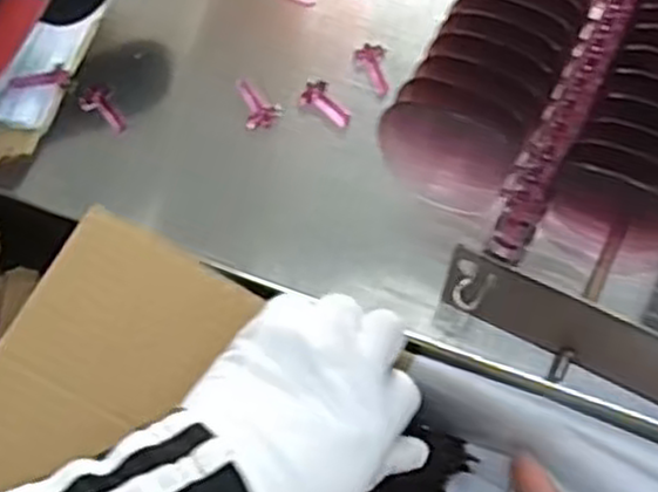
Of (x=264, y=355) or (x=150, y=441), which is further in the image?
(x=264, y=355)

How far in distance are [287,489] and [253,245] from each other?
55.5cm

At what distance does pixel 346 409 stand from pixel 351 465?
0.022m

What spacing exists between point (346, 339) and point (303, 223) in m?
0.518

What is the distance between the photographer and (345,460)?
0.342 m

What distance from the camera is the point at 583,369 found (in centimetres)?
40.0

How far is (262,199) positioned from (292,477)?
1.805ft

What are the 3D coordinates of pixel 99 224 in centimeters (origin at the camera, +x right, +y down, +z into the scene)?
(-10.2, -1.0, 39.6)

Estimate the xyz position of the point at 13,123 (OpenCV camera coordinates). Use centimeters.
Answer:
(-15.9, -6.2, 45.1)

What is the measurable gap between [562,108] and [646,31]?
45mm

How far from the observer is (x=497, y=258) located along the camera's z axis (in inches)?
14.06

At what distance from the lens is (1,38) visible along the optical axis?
41.6 cm

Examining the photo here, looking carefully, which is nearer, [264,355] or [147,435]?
[147,435]

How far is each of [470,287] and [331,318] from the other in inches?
2.37

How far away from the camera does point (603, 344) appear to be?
0.400 metres

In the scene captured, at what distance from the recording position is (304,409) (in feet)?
1.134

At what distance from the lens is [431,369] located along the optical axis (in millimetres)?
407

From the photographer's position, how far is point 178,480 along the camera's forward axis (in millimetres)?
308

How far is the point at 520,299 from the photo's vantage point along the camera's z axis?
1.312 feet

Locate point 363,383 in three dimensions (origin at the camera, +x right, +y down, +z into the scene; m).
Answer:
(0.014, 0.056, 0.359)
